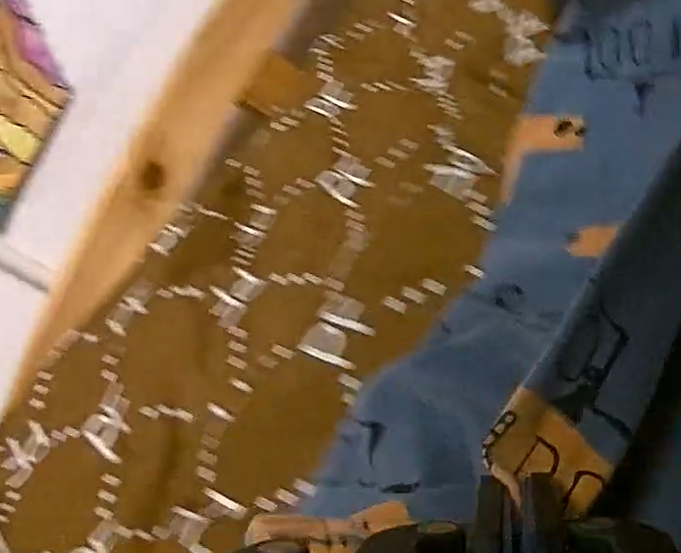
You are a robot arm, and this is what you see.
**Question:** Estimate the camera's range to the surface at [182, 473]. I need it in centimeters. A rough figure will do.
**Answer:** It's 33 centimeters away.

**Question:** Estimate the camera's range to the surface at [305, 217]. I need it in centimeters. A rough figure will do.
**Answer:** It's 43 centimeters away.

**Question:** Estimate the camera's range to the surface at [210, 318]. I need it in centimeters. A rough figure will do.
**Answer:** It's 41 centimeters away.

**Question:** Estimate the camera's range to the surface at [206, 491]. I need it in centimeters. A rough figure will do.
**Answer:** It's 31 centimeters away.

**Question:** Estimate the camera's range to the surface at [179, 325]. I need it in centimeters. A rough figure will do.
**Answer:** It's 41 centimeters away.

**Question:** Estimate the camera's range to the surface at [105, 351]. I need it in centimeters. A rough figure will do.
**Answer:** It's 41 centimeters away.

